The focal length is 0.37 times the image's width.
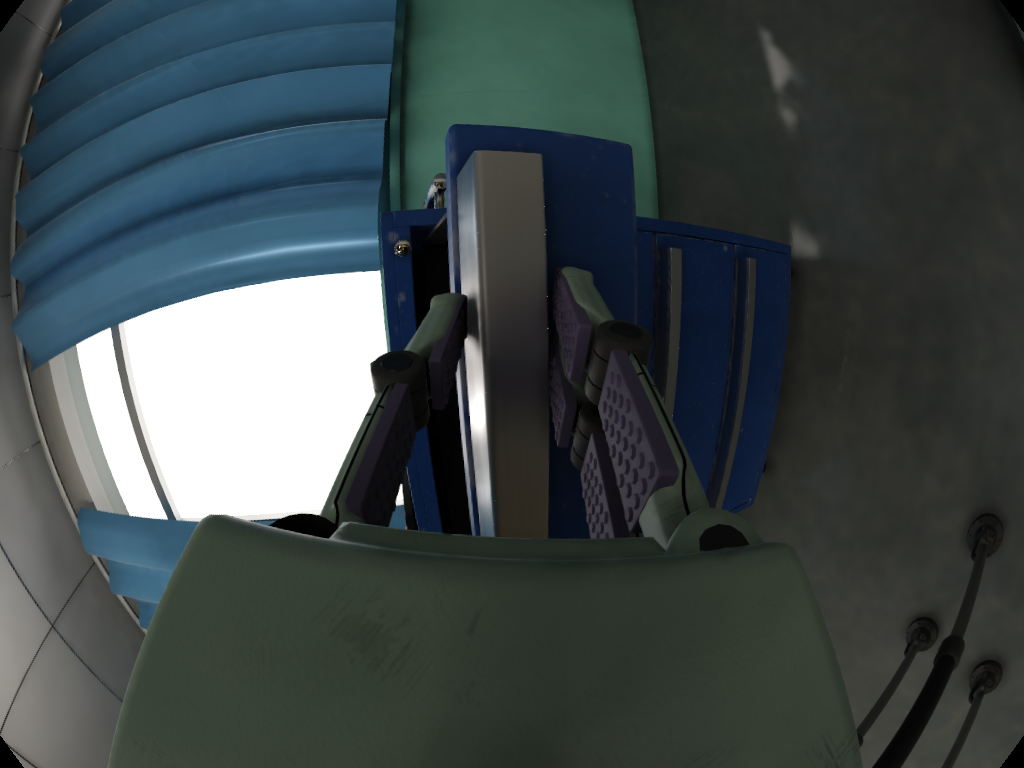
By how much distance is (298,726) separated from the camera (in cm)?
1.9

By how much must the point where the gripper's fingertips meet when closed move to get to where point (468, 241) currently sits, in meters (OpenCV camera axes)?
(-0.014, -0.035, -0.004)

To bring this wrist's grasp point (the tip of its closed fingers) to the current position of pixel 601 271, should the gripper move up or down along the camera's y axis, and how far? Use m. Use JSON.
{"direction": "up", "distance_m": 0.037}

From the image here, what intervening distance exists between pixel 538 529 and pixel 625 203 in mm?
155

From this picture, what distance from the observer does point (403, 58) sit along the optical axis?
83.7 cm

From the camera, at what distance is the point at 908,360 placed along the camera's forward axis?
1.571 ft

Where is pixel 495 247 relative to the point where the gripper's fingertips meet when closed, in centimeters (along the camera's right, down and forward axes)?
(-0.4, -2.9, -1.5)

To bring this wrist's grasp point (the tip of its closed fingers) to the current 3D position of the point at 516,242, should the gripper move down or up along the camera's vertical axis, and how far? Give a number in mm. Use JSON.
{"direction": "up", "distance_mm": 31}

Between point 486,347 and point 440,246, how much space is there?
0.463 m

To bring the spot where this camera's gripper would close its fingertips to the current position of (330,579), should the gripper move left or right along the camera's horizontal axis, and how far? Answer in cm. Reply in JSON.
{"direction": "left", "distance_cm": 1.8}

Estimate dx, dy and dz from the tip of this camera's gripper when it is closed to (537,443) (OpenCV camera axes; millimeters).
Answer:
(11, 38, 10)

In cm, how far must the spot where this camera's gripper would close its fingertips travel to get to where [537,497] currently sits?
6.5

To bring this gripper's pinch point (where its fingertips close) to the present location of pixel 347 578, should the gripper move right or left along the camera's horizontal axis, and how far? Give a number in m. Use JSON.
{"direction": "left", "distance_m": 0.016}

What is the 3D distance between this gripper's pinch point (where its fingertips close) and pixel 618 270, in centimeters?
7.5

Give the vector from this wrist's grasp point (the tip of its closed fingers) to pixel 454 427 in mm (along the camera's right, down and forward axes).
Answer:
(-95, 88, 488)

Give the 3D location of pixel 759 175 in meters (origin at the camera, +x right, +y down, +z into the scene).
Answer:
(0.699, -0.589, 0.780)

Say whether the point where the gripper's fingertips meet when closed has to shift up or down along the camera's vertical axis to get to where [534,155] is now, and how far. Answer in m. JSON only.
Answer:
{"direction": "up", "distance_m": 0.061}

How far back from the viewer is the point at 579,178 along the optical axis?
0.150 m

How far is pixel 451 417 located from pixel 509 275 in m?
0.510

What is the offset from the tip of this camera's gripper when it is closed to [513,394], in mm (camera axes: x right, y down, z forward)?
(2, 19, 1)
